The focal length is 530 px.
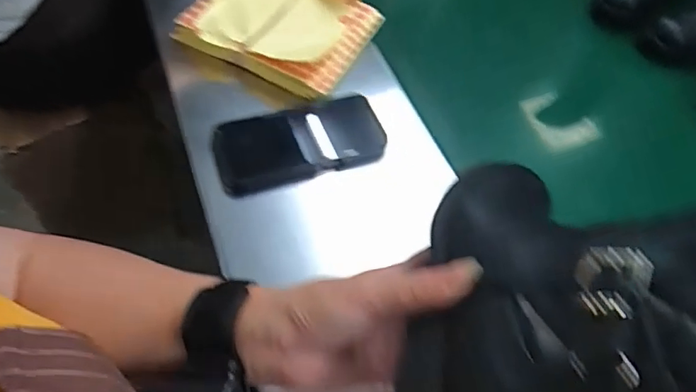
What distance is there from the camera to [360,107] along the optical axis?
55.7 centimetres

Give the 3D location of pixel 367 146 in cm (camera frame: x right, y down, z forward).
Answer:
(1.9, -5.1, 53.3)

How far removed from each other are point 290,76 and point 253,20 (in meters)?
0.103

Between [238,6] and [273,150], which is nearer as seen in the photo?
[273,150]

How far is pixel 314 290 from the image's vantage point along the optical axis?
0.303 metres

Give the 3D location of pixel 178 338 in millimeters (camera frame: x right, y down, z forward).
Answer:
(-103, 85, 319)

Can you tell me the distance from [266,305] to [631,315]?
0.599ft

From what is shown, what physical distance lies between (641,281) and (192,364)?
0.232m

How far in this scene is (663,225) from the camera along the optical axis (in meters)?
0.248

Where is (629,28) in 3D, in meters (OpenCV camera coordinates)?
(0.400, -0.240, 0.755)

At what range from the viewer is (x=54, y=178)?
769mm

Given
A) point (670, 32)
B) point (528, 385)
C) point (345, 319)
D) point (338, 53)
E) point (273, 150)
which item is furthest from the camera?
point (670, 32)

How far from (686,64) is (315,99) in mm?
550

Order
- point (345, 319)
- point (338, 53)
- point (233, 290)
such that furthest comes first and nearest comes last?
point (338, 53)
point (233, 290)
point (345, 319)

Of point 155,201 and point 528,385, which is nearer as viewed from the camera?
point 528,385

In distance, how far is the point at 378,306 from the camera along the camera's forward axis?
0.922 feet

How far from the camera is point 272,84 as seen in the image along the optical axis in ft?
1.844

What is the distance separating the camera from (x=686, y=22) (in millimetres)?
718

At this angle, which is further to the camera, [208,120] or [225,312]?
[208,120]

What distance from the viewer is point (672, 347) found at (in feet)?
0.673

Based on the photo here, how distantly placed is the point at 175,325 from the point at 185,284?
0.090 feet

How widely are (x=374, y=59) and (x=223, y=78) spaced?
0.176 m

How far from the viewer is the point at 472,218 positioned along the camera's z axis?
1.034 ft
